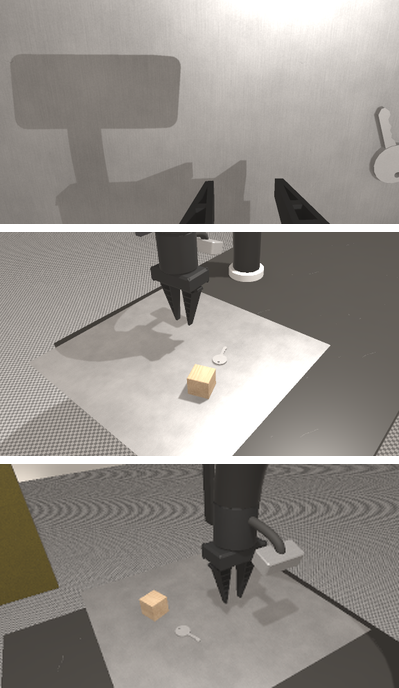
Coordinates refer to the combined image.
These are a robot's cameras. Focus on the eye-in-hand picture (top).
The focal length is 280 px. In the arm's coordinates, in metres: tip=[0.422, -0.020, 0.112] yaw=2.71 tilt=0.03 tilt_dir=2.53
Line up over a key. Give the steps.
Key: at (391, 154)
Where the gripper would land: (236, 147)
Offset right in the picture ≈ 0.094 m
Offset up in the picture ≈ -0.007 m
Picture right, in the arm's axes = (cos(yaw), sin(yaw)) = (cos(2.71), sin(2.71)) = (-0.908, 0.418)
Picture up, in the arm's axes = (-sin(yaw), cos(yaw)) = (-0.418, -0.908)
Move = offset right × picture right + offset up × picture up = 0.094 × (-0.908, 0.418) + (-0.007) × (-0.418, -0.908) = (-0.082, 0.046) m
Target = tip + move = (0.422, -0.020) + (-0.082, 0.046) = (0.340, 0.026) m
Distance to move = √((-0.082)² + 0.046²) = 0.094 m
Lined up to begin with (within 0.02 m)? 0.094 ≥ 0.02, so no
